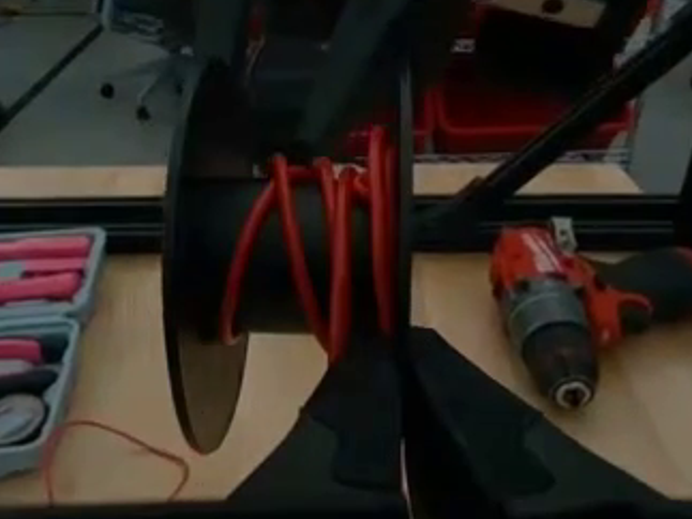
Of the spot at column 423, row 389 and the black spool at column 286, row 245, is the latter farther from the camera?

yes

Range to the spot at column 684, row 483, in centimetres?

around 39.7 cm

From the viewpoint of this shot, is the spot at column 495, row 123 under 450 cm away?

yes

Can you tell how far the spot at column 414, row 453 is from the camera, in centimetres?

around 9.2 cm

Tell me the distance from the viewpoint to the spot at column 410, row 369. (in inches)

around 3.5 in

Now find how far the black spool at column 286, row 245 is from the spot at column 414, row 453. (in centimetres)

around 4.5 cm

